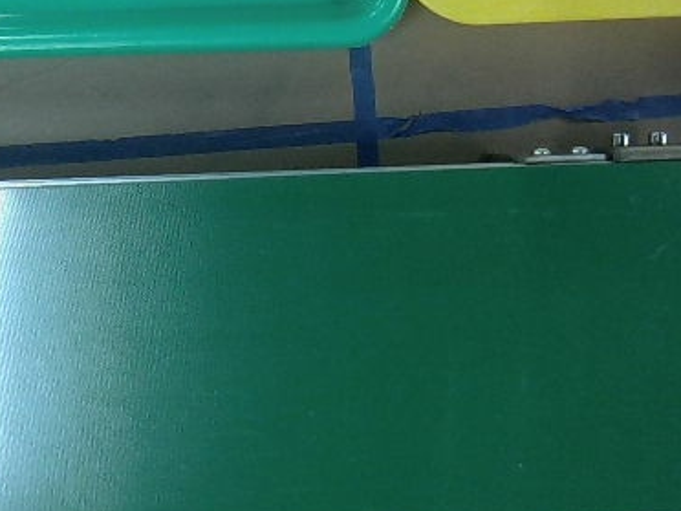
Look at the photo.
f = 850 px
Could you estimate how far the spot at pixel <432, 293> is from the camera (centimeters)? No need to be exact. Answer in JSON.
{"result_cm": 34}
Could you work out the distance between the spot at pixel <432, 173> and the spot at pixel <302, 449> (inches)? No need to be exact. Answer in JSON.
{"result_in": 5}
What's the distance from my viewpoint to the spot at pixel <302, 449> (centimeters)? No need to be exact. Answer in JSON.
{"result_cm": 35}
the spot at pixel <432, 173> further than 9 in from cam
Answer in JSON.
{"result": true}
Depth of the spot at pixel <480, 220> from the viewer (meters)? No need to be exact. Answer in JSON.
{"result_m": 0.34}
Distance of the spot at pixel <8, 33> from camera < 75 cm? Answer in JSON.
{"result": true}
